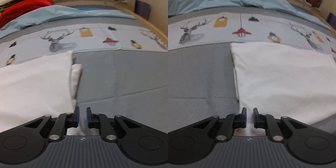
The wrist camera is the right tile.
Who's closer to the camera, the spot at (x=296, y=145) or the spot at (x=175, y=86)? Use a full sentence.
Of the spot at (x=296, y=145) and the spot at (x=175, y=86), the camera is closer to the spot at (x=296, y=145).
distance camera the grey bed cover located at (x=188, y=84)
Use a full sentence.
The image puts the grey bed cover located at (x=188, y=84) at a depth of 0.222 meters.
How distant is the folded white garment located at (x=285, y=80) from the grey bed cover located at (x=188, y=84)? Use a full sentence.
The segment joining the grey bed cover located at (x=188, y=84) and the folded white garment located at (x=285, y=80) has a length of 0.263 meters.
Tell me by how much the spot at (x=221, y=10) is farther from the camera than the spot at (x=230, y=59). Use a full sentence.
The depth gap between the spot at (x=230, y=59) and the farther spot at (x=221, y=10) is 0.198 meters.
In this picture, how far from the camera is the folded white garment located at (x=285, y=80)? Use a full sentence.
As far as I can tell, the folded white garment located at (x=285, y=80) is 0.244 meters from the camera.
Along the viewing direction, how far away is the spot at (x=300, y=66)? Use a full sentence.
The camera's distance to the spot at (x=300, y=66) comes out to 0.277 meters.
